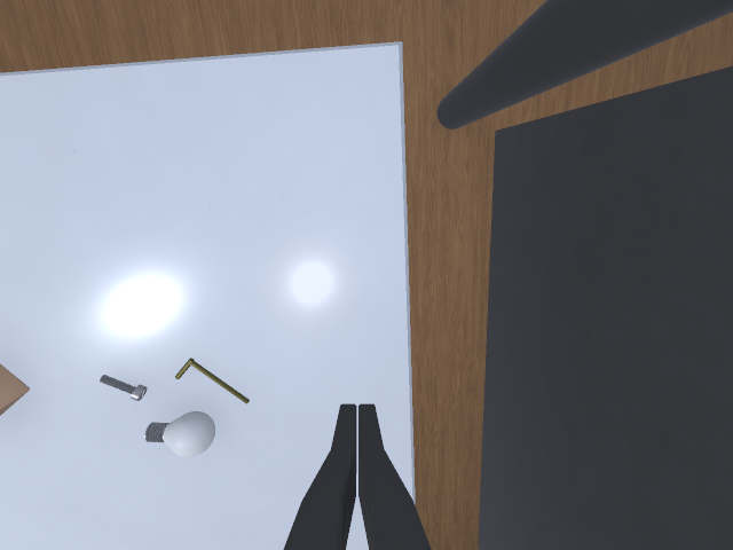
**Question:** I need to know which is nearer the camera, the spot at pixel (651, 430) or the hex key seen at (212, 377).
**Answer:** The hex key seen at (212, 377).

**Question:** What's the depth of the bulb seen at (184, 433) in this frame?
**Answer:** 22 cm.

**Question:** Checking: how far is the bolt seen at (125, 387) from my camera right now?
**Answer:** 23 cm.

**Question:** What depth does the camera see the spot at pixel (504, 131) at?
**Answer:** 92 cm.

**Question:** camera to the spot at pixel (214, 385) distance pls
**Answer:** 23 cm.

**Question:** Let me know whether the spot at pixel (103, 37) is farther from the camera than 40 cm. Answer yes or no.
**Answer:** Yes.

